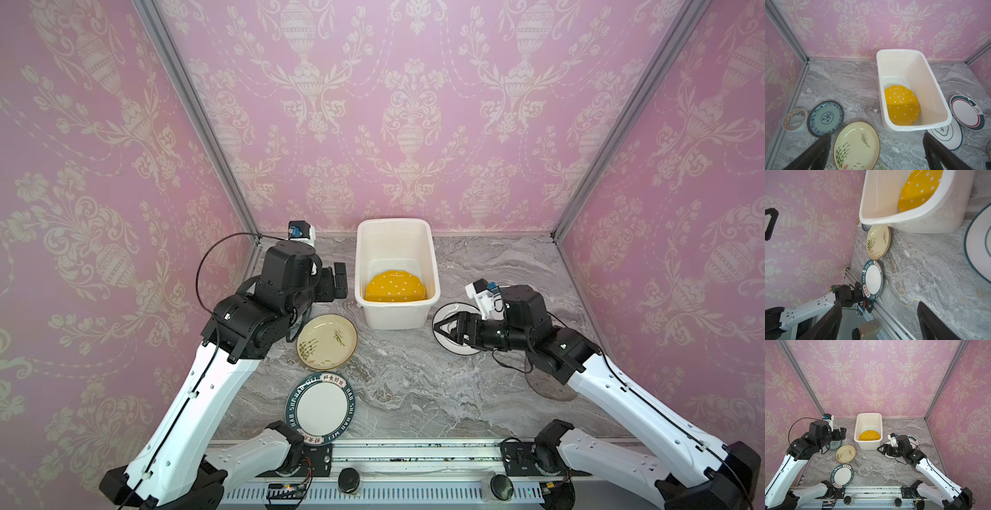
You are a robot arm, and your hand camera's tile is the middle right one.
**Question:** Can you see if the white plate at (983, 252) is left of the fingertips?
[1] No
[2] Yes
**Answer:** [1]

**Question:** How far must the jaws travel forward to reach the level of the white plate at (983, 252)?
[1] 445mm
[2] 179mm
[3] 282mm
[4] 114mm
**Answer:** [4]

